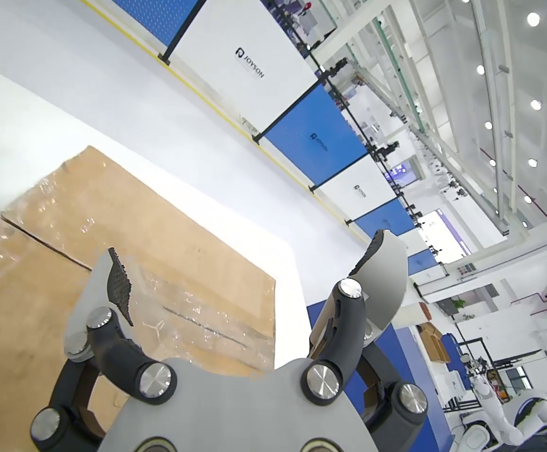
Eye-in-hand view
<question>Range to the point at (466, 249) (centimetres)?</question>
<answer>620.3</answer>
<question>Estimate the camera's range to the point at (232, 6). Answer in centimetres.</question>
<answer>210.1</answer>
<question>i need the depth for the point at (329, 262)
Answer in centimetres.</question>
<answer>299.7</answer>
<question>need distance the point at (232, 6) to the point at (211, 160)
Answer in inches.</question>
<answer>59.5</answer>
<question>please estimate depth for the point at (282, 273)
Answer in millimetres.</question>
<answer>717</answer>
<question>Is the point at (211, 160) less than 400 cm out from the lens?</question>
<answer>Yep.</answer>
